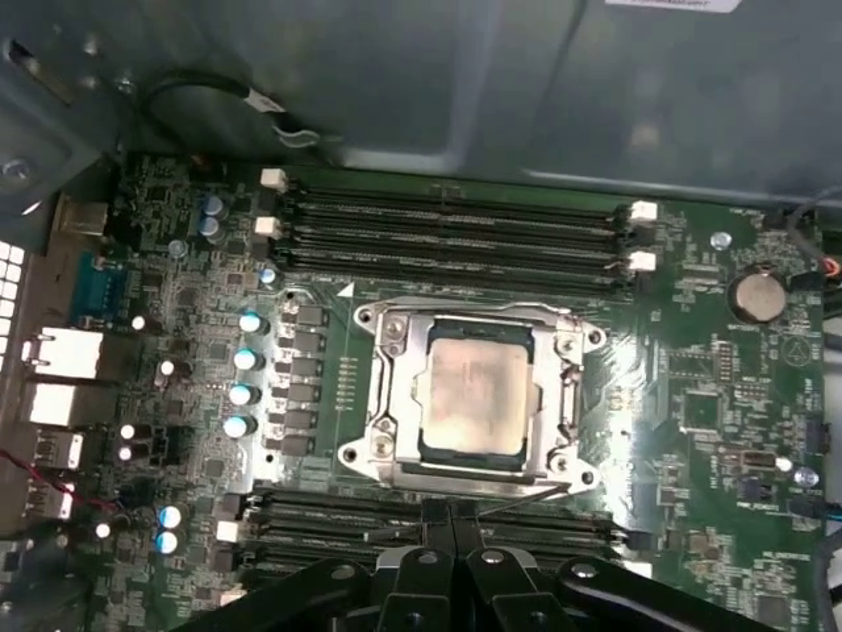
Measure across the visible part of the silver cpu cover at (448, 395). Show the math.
Real size ≈ 8.2 cm
Opposite edges: (370, 392), (578, 402)
Size in the image = √((578 - 370)² + (402 - 392)²) = 208 px
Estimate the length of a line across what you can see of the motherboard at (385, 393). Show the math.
Real size ≈ 28.7 cm
Opposite edges: (115, 393), (821, 393)
Size in the image = 821 - 115 = 706 px
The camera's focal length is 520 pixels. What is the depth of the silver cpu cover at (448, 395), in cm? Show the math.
Depth = focal length · real size / size in the image = 520 · 8.2 / 208 = 20.5 cm
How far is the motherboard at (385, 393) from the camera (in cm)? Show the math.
Depth = focal length · real size / size in the image = 520 · 28.7 / 706 = 21.1 cm
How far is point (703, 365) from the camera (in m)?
0.212
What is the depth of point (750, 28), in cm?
12.6
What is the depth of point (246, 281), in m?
0.214
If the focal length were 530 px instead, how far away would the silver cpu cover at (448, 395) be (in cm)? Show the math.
Depth = focal length · real size / size in the image = 530 · 8.2 / 208 = 20.9 cm
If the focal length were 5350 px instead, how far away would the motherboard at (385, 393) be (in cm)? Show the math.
Depth = focal length · real size / size in the image = 5350 · 28.7 / 706 = 217.5 cm
